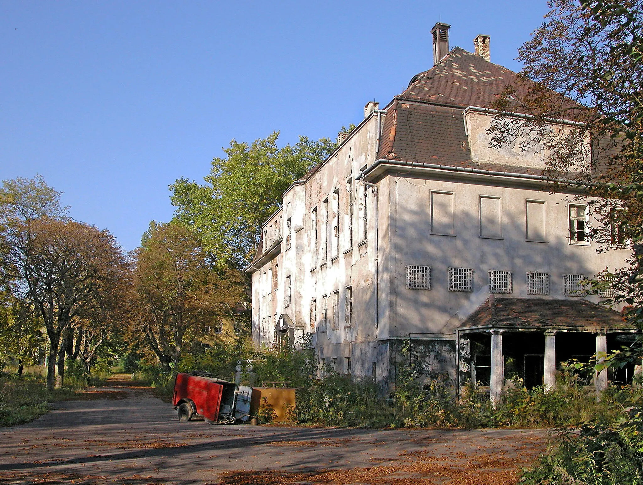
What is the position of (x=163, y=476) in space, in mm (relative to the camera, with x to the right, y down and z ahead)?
(-2302, 3391, 9430)

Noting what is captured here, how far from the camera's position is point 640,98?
325 inches

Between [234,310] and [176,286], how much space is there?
16.9ft

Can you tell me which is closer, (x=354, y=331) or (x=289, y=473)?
(x=289, y=473)

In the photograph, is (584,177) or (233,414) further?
(233,414)

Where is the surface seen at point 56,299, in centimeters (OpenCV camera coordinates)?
(-1383, 297, 3388)

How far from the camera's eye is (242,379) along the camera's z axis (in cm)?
2395

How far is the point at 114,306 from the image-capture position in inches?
1405

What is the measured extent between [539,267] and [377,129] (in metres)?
7.23

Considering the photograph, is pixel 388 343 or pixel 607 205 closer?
pixel 607 205

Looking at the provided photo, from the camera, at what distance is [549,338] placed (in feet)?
61.9

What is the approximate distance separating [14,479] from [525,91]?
70.4 feet

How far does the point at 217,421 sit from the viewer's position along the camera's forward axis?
18016mm

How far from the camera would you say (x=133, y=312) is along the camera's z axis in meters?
42.8

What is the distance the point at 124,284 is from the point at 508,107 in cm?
2807

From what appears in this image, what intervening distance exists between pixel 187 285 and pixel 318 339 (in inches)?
810

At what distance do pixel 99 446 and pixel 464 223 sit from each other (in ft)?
43.9

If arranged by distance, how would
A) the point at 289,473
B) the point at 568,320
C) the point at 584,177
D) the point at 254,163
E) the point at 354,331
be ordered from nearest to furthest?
the point at 289,473, the point at 584,177, the point at 568,320, the point at 354,331, the point at 254,163

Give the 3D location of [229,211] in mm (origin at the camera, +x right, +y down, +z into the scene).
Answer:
(-6561, -2228, 46031)

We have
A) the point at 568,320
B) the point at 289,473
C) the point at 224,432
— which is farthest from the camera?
the point at 568,320

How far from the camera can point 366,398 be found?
18.9 m

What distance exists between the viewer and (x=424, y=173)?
21078 mm

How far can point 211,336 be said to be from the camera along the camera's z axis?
4678 centimetres
